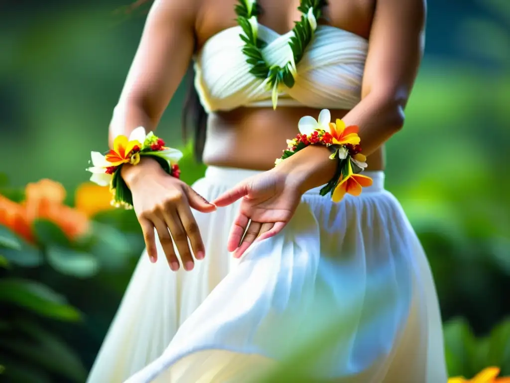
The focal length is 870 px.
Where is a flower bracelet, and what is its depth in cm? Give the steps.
Location: (131, 156)
Edges: (91, 181), (179, 150)
Span in pixels = √((179 − 91)² + (181 − 150)²) = 93 px
Physical span ≈ 14.0 cm
Depth = focal length × physical span ÷ span in pixels = 870 × 14.0 ÷ 93 = 131.0 cm
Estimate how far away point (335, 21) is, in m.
1.435
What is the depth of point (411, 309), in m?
1.417
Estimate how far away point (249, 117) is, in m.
1.468
